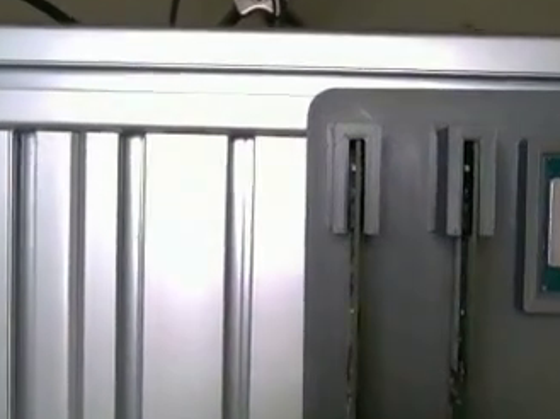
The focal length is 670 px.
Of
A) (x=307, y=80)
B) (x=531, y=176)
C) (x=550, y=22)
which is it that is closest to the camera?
(x=531, y=176)

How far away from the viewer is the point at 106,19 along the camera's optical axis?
111.0cm

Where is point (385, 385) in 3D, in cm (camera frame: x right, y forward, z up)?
(3.7, 23.1, -6.2)

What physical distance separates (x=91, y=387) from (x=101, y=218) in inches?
2.46

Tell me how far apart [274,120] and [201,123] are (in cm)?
2.6

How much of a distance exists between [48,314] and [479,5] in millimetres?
983

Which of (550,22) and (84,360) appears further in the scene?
(550,22)

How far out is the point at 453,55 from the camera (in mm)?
236

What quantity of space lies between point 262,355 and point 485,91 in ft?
0.400

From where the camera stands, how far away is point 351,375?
22.6 centimetres

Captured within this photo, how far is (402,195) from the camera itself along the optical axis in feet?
0.755

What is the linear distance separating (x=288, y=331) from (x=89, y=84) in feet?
0.379

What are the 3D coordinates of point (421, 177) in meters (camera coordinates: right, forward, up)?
(0.049, 0.229, 0.011)

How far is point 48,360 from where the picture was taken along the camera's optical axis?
251 mm

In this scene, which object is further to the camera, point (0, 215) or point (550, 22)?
point (550, 22)

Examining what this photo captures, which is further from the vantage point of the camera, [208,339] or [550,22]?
[550,22]

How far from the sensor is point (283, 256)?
242 mm

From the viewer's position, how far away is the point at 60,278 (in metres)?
0.250

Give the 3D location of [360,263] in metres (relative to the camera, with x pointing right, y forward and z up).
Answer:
(0.028, 0.231, -0.019)

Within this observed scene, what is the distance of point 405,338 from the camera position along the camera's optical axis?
0.230m

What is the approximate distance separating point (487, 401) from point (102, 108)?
0.565ft

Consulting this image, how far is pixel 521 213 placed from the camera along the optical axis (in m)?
0.222

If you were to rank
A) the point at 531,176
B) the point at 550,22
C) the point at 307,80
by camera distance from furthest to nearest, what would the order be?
the point at 550,22, the point at 307,80, the point at 531,176
